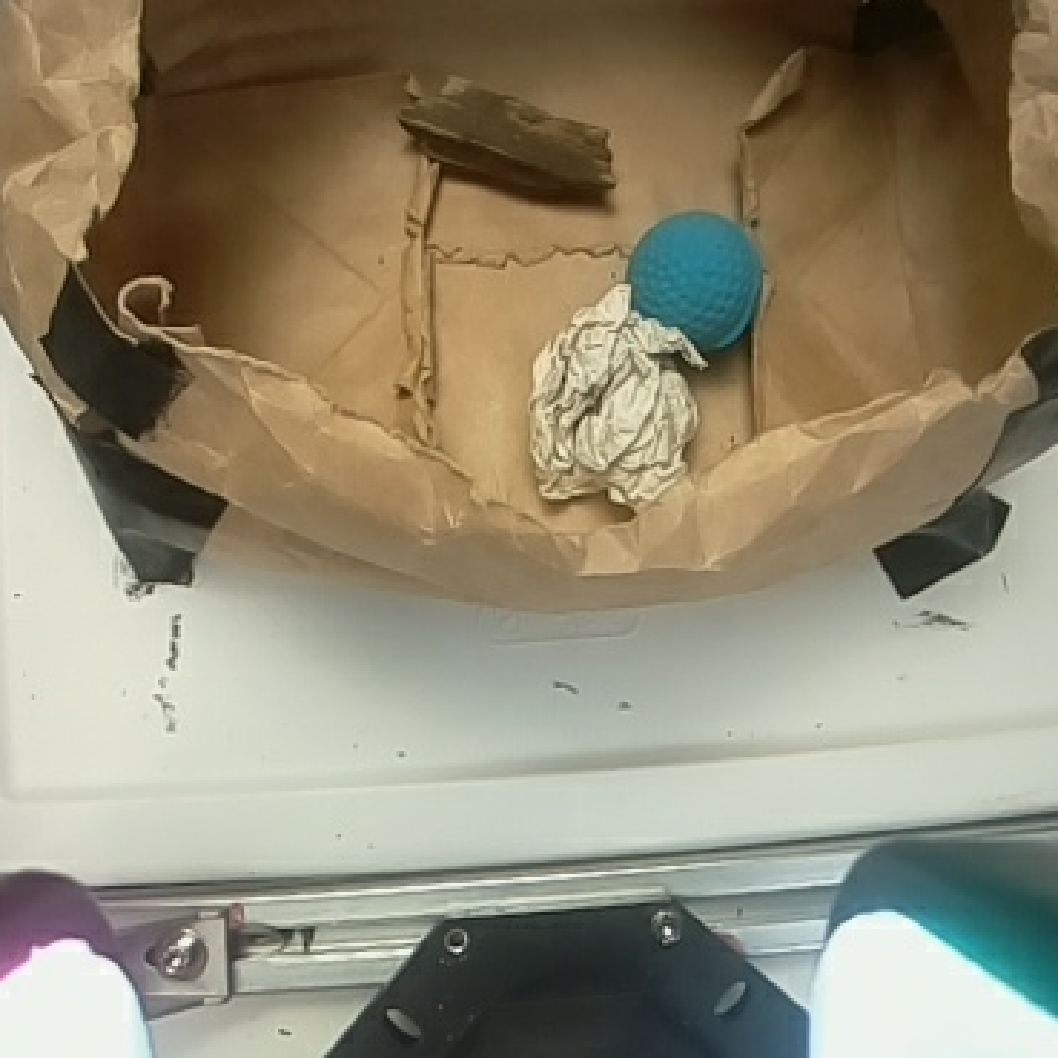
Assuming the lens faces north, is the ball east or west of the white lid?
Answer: East
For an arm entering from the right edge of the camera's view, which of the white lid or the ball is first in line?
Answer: The ball
